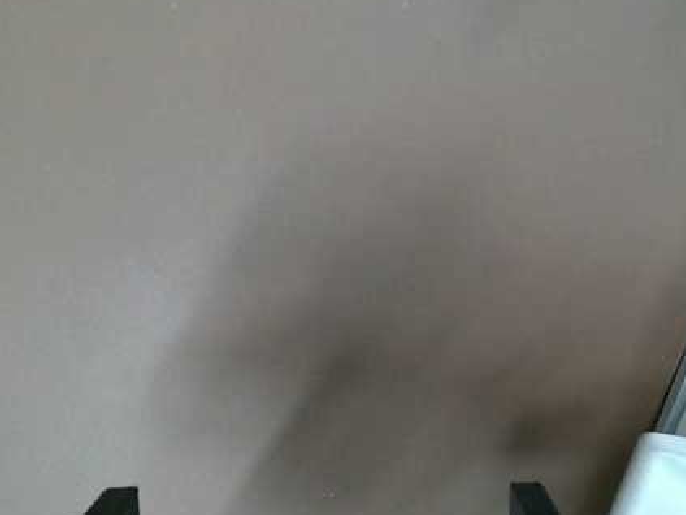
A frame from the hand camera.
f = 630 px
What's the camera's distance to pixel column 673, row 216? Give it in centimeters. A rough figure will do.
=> About 37 cm
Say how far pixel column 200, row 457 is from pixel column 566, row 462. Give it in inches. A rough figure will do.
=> About 11 in
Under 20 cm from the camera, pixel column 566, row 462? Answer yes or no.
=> No
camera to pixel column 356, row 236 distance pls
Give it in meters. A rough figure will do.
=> About 0.40 m
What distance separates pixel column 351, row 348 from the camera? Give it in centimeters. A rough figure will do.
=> About 43 cm
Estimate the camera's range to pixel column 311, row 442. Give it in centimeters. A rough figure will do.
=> About 46 cm
